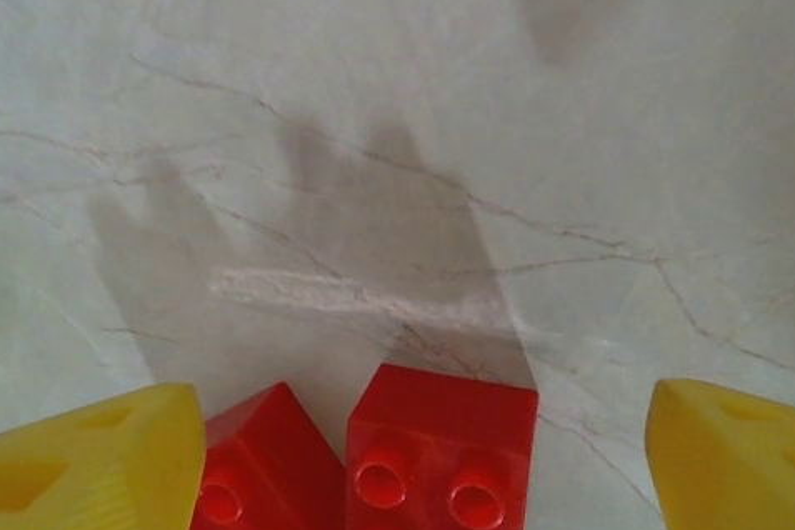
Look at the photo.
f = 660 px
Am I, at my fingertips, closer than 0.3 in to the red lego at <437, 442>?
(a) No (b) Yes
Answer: (a)
